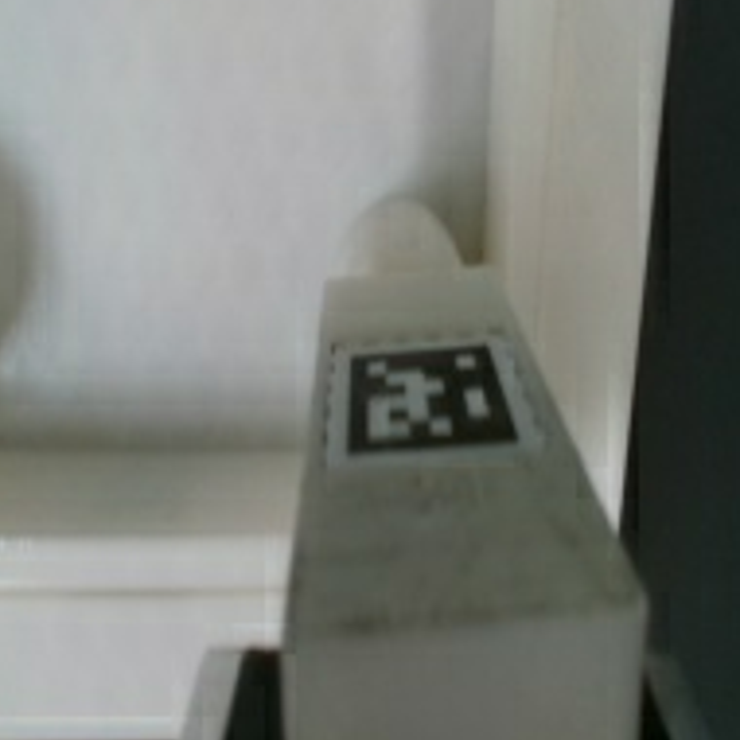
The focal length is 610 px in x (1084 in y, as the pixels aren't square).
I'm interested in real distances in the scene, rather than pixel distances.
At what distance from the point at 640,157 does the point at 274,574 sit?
0.280 ft

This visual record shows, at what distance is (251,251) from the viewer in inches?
5.50

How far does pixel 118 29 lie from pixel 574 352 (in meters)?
0.100

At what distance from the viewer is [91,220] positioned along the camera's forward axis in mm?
137

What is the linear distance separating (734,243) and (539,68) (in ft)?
0.225

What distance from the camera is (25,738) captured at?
13.3 centimetres

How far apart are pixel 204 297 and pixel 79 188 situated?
2.8cm

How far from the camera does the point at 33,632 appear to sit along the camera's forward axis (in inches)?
5.05

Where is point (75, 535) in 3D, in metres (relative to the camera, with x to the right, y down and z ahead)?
(-0.058, 0.019, 0.125)

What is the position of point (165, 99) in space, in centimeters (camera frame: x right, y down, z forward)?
(-4.3, -3.2, 13.3)

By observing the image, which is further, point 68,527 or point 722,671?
point 722,671

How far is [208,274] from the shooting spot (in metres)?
0.140

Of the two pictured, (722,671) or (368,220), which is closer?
(368,220)

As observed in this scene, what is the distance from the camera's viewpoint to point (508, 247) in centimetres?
11.8

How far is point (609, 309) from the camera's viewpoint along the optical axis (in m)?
0.120

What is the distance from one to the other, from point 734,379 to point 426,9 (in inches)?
3.71

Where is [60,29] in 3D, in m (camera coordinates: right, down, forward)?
(-0.063, -0.039, 0.129)

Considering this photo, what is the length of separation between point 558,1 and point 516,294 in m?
0.031

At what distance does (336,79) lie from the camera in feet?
0.437

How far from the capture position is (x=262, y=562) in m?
0.127
